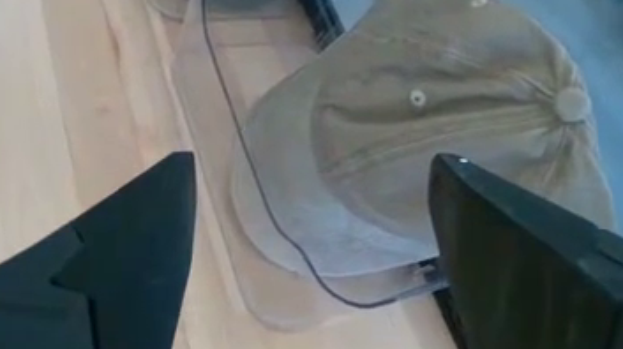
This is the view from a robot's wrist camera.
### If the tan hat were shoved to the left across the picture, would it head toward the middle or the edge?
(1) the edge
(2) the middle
(2)

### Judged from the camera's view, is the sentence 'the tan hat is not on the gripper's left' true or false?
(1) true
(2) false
(1)

